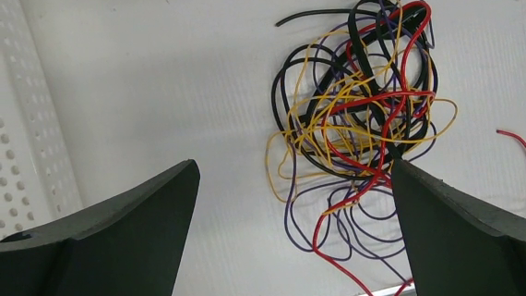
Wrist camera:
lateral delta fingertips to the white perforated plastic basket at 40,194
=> 13.9 centimeters left, roughly.
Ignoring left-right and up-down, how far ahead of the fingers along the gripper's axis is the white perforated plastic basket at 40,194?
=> 1.4 centimeters forward.
